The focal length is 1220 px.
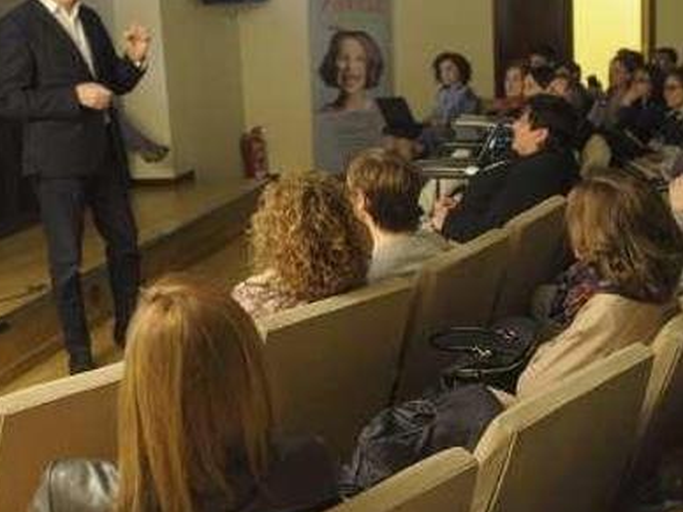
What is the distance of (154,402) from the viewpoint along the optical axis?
1624 millimetres

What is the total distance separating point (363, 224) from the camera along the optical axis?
124 inches

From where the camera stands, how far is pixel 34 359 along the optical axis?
5.52 m

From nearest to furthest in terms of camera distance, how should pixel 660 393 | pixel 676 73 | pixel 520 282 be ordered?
pixel 660 393
pixel 520 282
pixel 676 73

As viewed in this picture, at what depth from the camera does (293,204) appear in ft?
9.35

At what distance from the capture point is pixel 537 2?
35.5ft

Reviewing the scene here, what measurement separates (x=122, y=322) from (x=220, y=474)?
364 centimetres

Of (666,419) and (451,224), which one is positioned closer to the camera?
(666,419)

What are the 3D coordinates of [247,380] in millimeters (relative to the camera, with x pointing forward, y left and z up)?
(1681, 126, -170)

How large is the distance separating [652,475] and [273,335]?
83cm

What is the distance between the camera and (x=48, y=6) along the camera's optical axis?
4676 mm

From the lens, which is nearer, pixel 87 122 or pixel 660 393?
pixel 660 393

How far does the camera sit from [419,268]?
3240 mm

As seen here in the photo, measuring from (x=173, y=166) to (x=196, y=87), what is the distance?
704 mm

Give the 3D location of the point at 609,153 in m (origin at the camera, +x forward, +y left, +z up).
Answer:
(5.93, -1.32, 0.51)

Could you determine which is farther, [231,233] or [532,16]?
[532,16]

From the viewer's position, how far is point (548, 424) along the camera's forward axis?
1.84m

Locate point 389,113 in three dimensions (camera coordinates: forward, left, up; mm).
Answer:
(8084, -322, 937)

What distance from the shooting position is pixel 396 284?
3001 mm

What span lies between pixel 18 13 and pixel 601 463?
3.24m

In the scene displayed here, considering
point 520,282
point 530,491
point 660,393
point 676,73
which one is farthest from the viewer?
point 676,73

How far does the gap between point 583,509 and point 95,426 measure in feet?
2.98

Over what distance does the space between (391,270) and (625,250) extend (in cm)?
87
